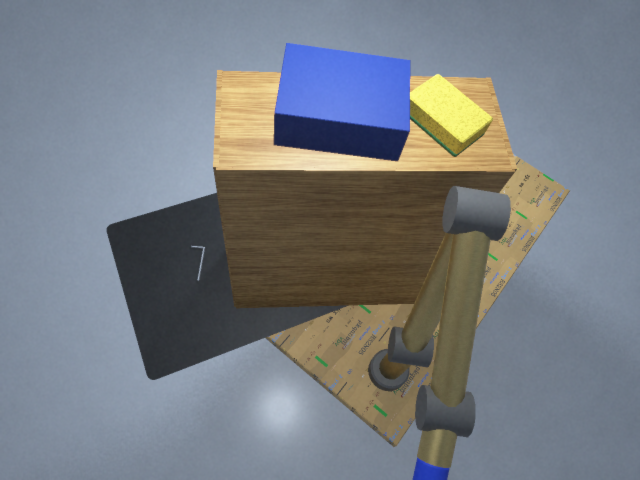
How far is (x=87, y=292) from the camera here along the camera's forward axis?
1.813m

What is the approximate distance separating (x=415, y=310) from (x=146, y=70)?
199.3cm

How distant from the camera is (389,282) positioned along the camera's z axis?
3.334ft

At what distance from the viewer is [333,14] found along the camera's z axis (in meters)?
2.614

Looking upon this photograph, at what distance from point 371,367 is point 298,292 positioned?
8.39 inches

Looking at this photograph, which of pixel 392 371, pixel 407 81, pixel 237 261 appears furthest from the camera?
pixel 392 371

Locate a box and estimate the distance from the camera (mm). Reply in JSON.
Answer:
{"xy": [343, 102], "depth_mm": 628}

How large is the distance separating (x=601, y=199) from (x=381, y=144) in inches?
77.44

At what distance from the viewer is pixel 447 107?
68.0 cm

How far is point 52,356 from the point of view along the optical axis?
1700 millimetres

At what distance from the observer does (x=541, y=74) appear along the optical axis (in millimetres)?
2559

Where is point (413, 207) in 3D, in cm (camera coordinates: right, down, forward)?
(13.9, -4.8, 75.5)

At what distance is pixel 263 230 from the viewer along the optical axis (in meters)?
0.790

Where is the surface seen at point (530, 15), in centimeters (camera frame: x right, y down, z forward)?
(114.9, -122.5, 276.5)

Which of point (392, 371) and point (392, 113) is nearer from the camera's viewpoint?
point (392, 113)

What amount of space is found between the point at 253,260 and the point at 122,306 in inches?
43.58

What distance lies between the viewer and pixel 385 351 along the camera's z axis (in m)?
1.047

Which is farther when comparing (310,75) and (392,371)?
(392,371)
